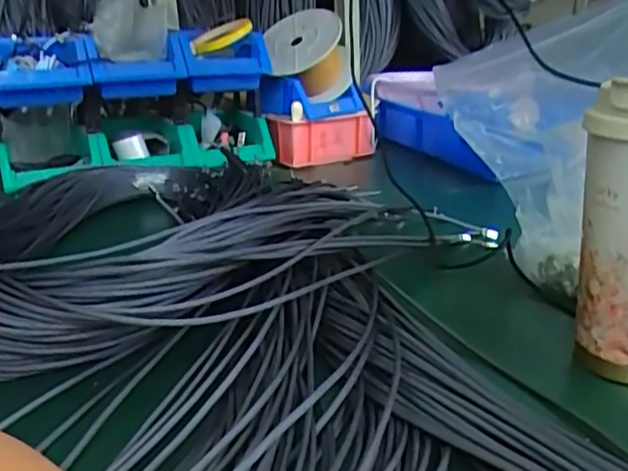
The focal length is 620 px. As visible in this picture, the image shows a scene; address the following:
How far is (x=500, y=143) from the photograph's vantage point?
558 mm

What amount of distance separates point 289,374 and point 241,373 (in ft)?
0.11

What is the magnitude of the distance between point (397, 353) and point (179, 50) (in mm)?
730

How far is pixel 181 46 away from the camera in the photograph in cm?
97.3

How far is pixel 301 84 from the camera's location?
0.98 meters

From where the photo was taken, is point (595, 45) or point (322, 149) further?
point (322, 149)

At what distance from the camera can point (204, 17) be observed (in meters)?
1.28

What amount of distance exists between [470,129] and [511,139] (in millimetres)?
42

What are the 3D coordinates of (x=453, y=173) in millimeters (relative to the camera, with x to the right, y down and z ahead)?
(196, -88, 879)

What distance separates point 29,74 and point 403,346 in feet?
2.19

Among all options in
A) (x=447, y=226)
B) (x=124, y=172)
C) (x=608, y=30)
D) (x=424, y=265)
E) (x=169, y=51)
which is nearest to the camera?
(x=608, y=30)

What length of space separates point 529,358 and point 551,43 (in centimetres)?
25.7

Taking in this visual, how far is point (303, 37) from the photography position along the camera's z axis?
927 mm

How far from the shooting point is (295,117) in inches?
37.77

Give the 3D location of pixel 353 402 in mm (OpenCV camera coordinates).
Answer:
(24, 101, 374)

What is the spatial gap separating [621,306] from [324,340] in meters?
0.19

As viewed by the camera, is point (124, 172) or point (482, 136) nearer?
point (482, 136)

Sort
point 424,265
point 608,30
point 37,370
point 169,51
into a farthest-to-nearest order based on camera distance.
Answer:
point 169,51 → point 424,265 → point 608,30 → point 37,370

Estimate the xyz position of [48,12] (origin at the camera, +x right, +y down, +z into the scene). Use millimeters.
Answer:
(-447, -377, 1049)

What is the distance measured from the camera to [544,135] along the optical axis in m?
0.54

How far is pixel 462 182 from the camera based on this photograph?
84.5cm

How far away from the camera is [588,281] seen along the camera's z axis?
1.328ft

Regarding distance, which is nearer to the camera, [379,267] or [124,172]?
[379,267]
